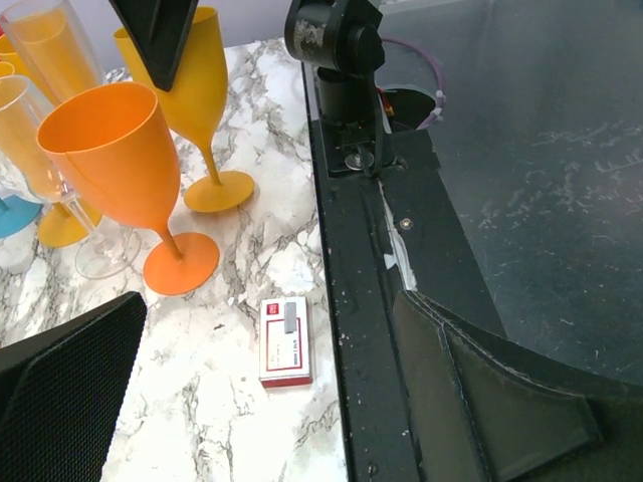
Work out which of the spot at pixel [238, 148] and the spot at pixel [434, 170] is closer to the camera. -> The spot at pixel [434, 170] is closer.
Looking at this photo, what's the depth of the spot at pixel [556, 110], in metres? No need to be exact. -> Roughly 0.49 meters.
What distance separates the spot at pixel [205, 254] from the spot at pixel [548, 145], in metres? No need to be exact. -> Around 0.36 meters.
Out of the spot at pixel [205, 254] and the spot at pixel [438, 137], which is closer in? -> The spot at pixel [205, 254].
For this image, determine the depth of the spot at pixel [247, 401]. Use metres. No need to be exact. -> About 0.31 meters.
